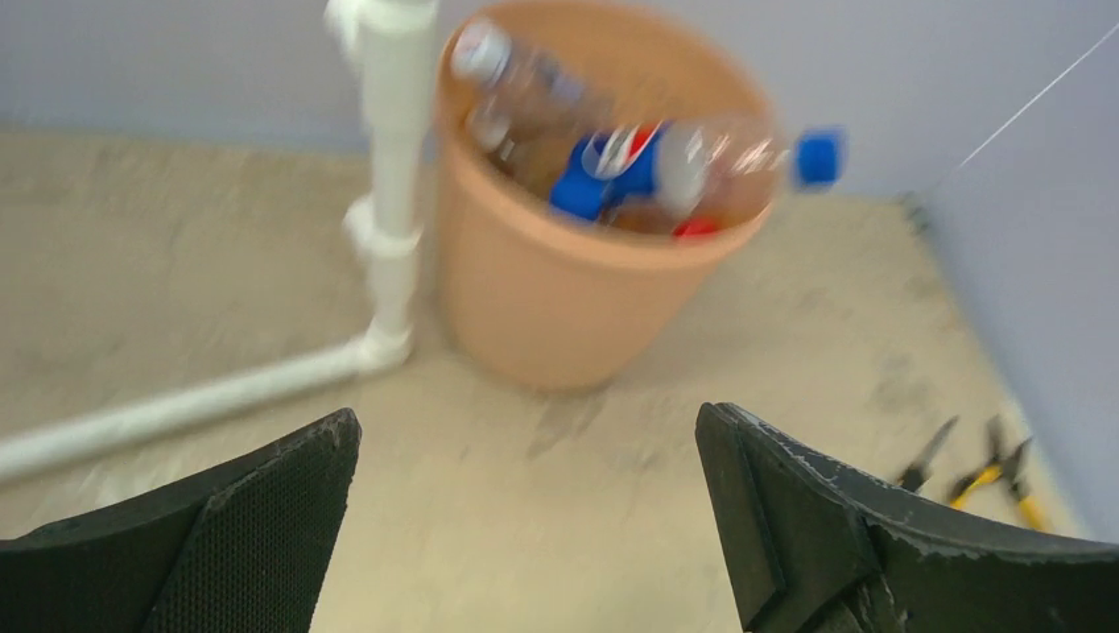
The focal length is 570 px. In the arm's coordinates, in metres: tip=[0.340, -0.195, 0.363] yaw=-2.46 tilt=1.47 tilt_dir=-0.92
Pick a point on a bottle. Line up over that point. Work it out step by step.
Bottle: pixel (709, 164)
Going straight down, the gripper lands at: (439, 612)
Gap right in the picture ≈ 0.118 m
Gap up in the picture ≈ 0.215 m
Picture right, in the arm's axes = (cos(yaw), sin(yaw)) = (cos(-2.46), sin(-2.46)) = (-0.777, -0.630)
Picture up, in the arm's axes = (-sin(yaw), cos(yaw)) = (0.630, -0.777)
Move = gap right · picture right + gap up · picture up = 0.118 · (-0.777, -0.630) + 0.215 · (0.630, -0.777) = (0.044, -0.241) m
Target = tip + move = (0.340, -0.195) + (0.044, -0.241) = (0.384, -0.436) m
Distance to move = √(0.044² + (-0.241)²) = 0.245 m
Already lined up (within 0.02 m)? 0.245 ≥ 0.02, so no
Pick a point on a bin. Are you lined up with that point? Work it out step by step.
Bin: pixel (565, 290)
Going straight down, the gripper lands at: (439, 612)
Gap right in the picture ≈ 0.044 m
Gap up in the picture ≈ 0.157 m
Picture right, in the arm's axes = (cos(yaw), sin(yaw)) = (cos(-2.46), sin(-2.46)) = (-0.777, -0.630)
Picture up, in the arm's axes = (-sin(yaw), cos(yaw)) = (0.630, -0.777)
Move = gap right · picture right + gap up · picture up = 0.044 · (-0.777, -0.630) + 0.157 · (0.630, -0.777) = (0.065, -0.150) m
Target = tip + move = (0.340, -0.195) + (0.065, -0.150) = (0.405, -0.345) m
Distance to move = √(0.065² + (-0.150)²) = 0.163 m
Lined up (within 0.02 m)? 0.163 ≥ 0.02, so no
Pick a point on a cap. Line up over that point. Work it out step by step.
Cap: pixel (483, 46)
Going straight down, the gripper lands at: (439, 612)
Gap right in the picture ≈ -0.028 m (as if seen from straight overhead; perspective puts the point's pixel right of the landing spot)
Gap up in the picture ≈ 0.269 m
Picture right, in the arm's axes = (cos(yaw), sin(yaw)) = (cos(-2.46), sin(-2.46)) = (-0.777, -0.630)
Picture up, in the arm's axes = (-sin(yaw), cos(yaw)) = (0.630, -0.777)
Move = gap right · picture right + gap up · picture up = -0.028 · (-0.777, -0.630) + 0.269 · (0.630, -0.777) = (0.191, -0.191) m
Target = tip + move = (0.340, -0.195) + (0.191, -0.191) = (0.531, -0.386) m
Distance to move = √(0.191² + (-0.191)²) = 0.270 m
Already lined up (within 0.02 m)? 0.270 ≥ 0.02, so no
